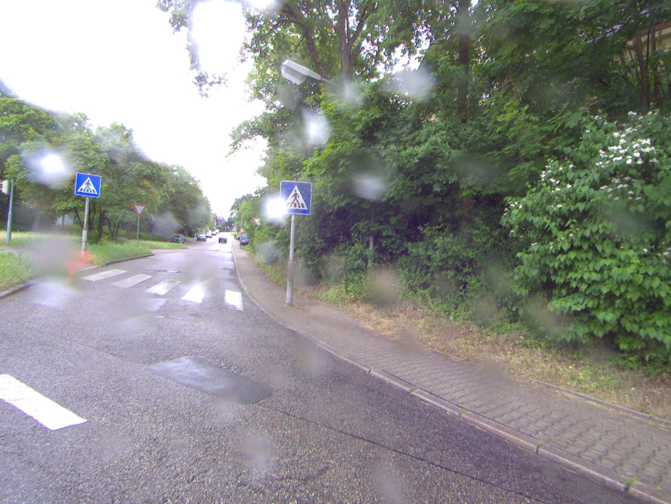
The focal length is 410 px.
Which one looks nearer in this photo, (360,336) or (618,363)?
(618,363)

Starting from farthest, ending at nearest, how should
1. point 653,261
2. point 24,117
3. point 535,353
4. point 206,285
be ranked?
1. point 24,117
2. point 206,285
3. point 535,353
4. point 653,261

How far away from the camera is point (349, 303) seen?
10.8 metres

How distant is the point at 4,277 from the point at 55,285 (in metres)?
1.48

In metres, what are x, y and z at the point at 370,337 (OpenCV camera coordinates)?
(0.68, 1.55, 7.80)

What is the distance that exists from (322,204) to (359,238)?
4.91 feet

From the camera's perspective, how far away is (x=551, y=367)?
5986mm

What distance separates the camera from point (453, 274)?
28.0 ft

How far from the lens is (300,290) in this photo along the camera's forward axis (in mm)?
13440

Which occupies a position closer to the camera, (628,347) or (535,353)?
(628,347)

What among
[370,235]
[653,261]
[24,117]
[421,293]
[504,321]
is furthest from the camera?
[24,117]

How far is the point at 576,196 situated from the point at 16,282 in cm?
1051

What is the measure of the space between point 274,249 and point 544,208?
47.2 ft

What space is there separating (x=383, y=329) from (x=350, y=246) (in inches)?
166

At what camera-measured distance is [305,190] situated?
11.1 m

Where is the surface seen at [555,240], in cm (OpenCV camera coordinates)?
(339, -17, 636)

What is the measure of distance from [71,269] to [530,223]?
13.3 m

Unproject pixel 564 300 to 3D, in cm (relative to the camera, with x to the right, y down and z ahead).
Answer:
(338, 69, 607)

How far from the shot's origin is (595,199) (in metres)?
5.52

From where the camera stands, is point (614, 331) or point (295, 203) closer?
point (614, 331)

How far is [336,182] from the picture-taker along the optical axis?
9.60 meters

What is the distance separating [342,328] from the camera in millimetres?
8447

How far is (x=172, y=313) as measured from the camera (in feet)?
27.3
